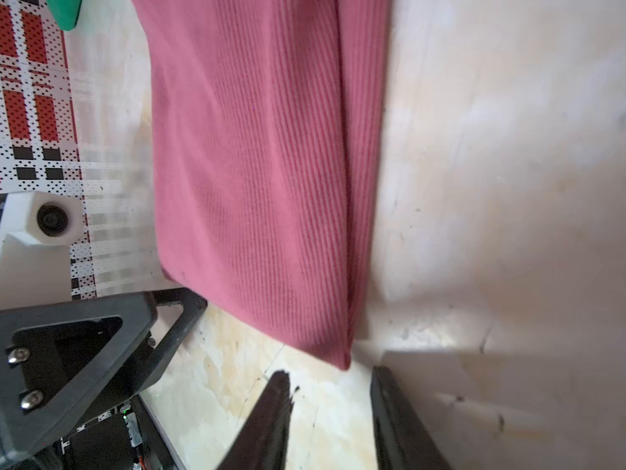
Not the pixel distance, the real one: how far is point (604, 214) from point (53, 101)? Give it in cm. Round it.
71

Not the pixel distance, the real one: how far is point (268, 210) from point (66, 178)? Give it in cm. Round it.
61

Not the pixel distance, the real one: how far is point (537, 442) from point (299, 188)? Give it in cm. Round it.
8

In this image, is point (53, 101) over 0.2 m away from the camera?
yes

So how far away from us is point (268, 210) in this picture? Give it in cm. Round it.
10

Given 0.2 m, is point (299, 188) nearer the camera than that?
yes

